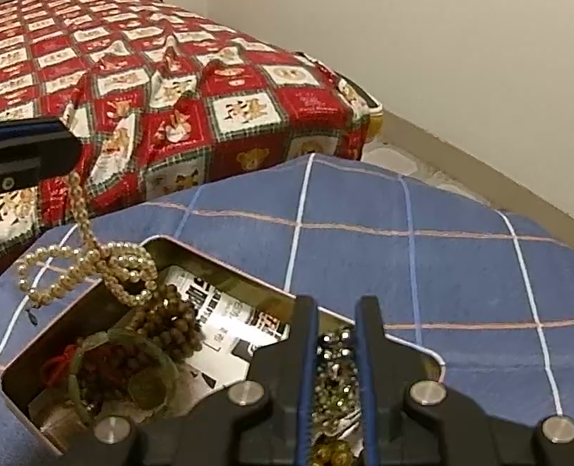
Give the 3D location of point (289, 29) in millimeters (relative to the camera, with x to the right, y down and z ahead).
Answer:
(-5, -942, 1855)

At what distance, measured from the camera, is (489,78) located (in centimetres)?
119.6

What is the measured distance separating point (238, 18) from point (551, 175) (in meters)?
1.763

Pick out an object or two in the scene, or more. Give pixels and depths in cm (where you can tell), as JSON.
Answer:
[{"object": "dark metallic bead chain", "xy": [334, 372]}, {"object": "pearl necklace", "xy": [81, 263]}, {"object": "red patterned cover", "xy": [132, 73], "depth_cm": 58.7}, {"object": "green bangle", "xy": [149, 387]}]

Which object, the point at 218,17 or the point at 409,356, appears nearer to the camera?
the point at 409,356

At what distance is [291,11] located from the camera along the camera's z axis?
5.863ft

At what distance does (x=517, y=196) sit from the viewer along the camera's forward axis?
1.302 metres

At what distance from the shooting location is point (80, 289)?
28.6 cm

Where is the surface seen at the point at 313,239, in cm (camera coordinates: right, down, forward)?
(2.0, 0.5, 33.9)

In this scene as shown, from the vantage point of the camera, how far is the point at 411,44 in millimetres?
1377

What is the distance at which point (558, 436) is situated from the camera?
0.061m

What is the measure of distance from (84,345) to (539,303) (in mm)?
308

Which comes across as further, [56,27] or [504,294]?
[56,27]

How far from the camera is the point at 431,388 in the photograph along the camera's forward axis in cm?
7.9

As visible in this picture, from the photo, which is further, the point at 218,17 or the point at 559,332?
the point at 218,17

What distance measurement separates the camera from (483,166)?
1364mm

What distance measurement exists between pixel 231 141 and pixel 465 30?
1.088 meters

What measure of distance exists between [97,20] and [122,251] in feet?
3.074
